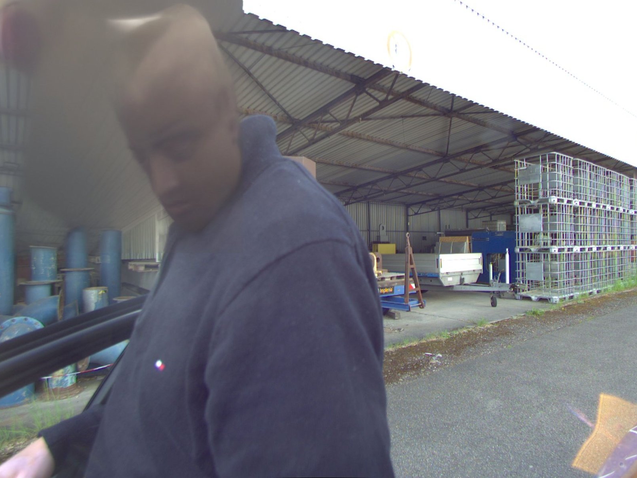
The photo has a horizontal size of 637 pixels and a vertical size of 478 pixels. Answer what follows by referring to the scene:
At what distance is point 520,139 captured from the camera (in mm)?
14989

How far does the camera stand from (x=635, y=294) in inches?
399

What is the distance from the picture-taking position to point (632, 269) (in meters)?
13.5

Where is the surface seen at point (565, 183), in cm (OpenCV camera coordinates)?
(641, -130, 923)

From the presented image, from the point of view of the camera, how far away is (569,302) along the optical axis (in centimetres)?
876

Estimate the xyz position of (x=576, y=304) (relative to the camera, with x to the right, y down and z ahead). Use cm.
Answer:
(620, 141, 859)

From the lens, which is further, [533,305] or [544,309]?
[533,305]

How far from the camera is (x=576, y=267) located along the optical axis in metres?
9.49

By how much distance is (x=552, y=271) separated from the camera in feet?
32.9

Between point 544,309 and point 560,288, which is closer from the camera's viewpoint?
point 544,309

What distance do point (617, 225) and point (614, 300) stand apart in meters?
5.19

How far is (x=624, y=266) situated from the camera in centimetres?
1257

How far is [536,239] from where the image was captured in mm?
10182

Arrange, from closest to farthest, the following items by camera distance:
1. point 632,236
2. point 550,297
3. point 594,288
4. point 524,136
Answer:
point 550,297
point 594,288
point 632,236
point 524,136

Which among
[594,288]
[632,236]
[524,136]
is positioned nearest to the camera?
[594,288]

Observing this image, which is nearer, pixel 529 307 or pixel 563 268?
pixel 529 307

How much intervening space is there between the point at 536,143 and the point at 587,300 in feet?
28.7

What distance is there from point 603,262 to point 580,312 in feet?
14.6

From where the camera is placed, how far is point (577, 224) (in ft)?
34.6

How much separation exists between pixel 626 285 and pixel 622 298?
251 cm

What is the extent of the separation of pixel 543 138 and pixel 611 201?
10.2ft

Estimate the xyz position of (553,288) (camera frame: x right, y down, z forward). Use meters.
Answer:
(6.50, 1.24, 9.85)

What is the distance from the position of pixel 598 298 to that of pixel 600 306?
129 centimetres
